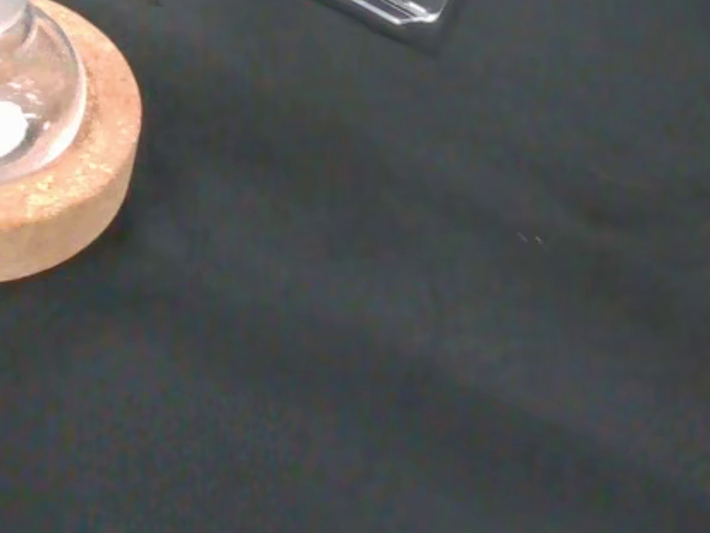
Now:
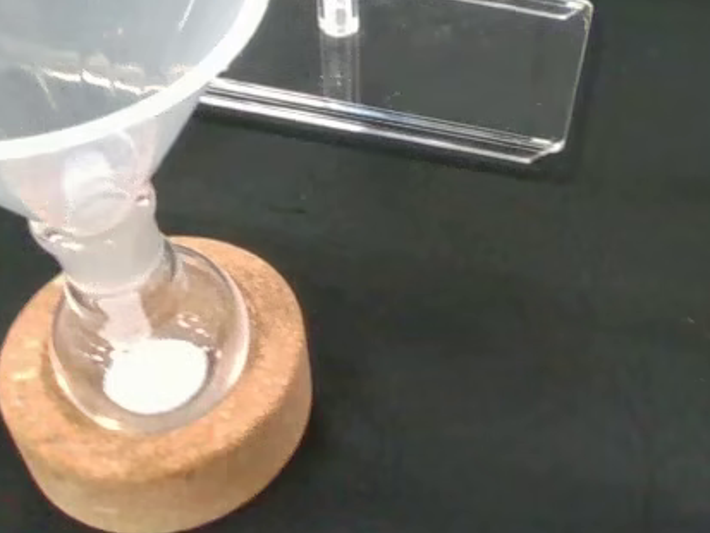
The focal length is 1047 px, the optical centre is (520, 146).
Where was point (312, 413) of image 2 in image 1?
[122, 206]
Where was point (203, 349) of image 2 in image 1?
[28, 115]
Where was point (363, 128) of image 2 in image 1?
out of view
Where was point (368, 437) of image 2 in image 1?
[176, 243]
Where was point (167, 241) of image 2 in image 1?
[28, 3]
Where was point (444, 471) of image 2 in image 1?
[243, 294]
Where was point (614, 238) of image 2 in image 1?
[460, 120]
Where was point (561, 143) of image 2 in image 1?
[435, 15]
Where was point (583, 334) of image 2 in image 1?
[407, 202]
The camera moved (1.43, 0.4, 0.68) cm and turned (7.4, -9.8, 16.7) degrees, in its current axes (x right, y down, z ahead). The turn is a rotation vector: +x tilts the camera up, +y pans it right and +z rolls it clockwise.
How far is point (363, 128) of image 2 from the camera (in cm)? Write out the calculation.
In image 1: out of view, so can't triangulate
Depth by eye ≈ 39.7 cm
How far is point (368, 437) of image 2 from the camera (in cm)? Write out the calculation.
In image 1: (176, 243)
Lens distortion: small
Corrected for the turn = (176, 243) rotated by (-7.4, 9.8, -16.7) degrees = (418, 443)
Parallax in x = 418 - 368 = 50 px
Pixels from centre = 418 - 520 = -102 px
Depth = (focal length * move right - pixels from centre * move ahead) / parallax = (1047 * 1.43 - (-102) * 0.68) / 50 = (1497.21 - (-69.36)) / 50 = 1566.57 / 50 = 31.3 cm
